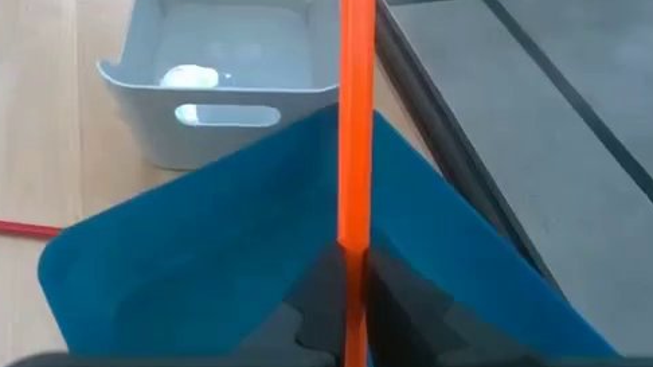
Work out how far point <317, 266> is from the camera's viewpoint. 8.6 cm
Give me the depth of point <418, 243>. 26.7 cm
Tell me the distance between the camera and point <4, 32>. 33.3 cm
